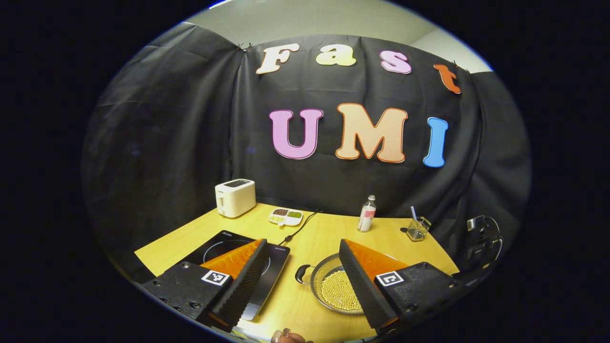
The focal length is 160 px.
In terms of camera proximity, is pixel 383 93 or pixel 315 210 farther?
pixel 315 210

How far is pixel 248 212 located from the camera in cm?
72.8

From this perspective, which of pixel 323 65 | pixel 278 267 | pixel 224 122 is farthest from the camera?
pixel 224 122

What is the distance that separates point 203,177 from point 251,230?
1.500ft

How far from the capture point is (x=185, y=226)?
48.4cm

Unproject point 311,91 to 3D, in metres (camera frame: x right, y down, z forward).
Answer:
(0.031, -0.501, 0.690)

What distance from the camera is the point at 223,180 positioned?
88.4cm

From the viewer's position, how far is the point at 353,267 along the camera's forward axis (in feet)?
0.323

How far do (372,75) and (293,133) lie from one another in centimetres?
56.5

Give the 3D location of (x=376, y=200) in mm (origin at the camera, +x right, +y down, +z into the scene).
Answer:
(365, 150, 726)

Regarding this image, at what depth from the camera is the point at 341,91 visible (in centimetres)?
63.4

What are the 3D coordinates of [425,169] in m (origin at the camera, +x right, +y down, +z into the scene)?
(0.620, -0.036, 0.618)

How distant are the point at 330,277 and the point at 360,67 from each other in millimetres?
986

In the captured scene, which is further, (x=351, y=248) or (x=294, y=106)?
(x=294, y=106)

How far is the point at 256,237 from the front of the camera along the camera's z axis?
0.532 m

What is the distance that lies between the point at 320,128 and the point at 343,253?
693mm

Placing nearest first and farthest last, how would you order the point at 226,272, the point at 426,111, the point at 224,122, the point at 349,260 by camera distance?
the point at 226,272 < the point at 349,260 < the point at 426,111 < the point at 224,122

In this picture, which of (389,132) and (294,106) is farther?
(294,106)

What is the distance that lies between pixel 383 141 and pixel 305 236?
588 mm

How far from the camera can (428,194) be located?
64.5cm

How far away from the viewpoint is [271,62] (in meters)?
0.710

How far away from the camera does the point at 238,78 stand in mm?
780

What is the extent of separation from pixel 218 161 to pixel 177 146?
30.8 centimetres
